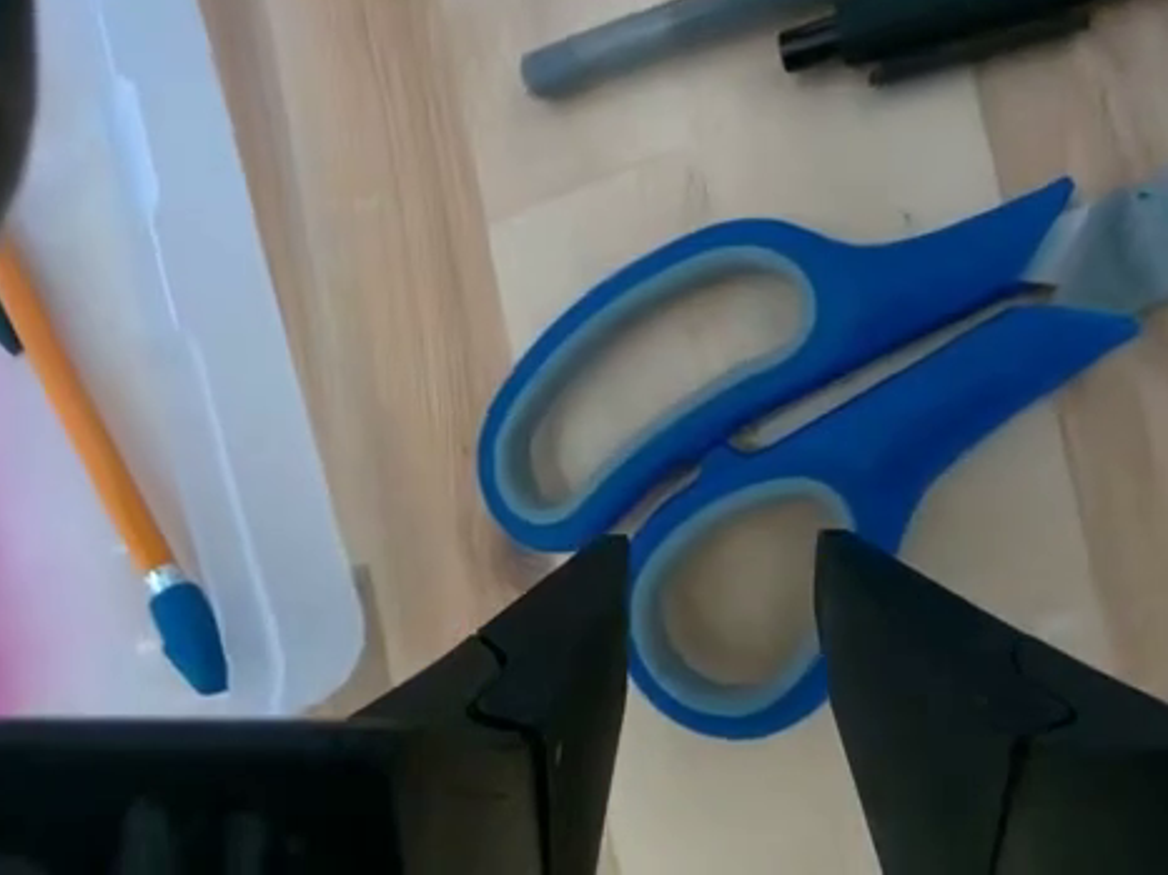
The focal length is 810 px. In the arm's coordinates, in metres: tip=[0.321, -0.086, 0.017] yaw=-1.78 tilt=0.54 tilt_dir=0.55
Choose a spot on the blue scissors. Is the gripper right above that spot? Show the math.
Blue scissors: at (848, 437)
Going straight down, the gripper lands at: (776, 553)
Error right in the image ≈ 0.014 m
Error up in the image ≈ 0.019 m
Image right, in the arm's axes = (cos(yaw), sin(yaw)) = (cos(-1.78), sin(-1.78)) = (-0.208, -0.978)
Image up, in the arm's axes = (-sin(yaw), cos(yaw)) = (0.978, -0.208)
Move = error right * image right + error up * image up = 0.014 * (-0.208, -0.978) + 0.019 * (0.978, -0.208) = (0.016, -0.018) m
Target = tip + move = (0.321, -0.086) + (0.016, -0.018) = (0.337, -0.104) m
Length of the move = sqrt(0.016^2 + (-0.018)^2) = 0.024 m
Lined up (within 0.02 m)? 0.024 >= 0.02, so no
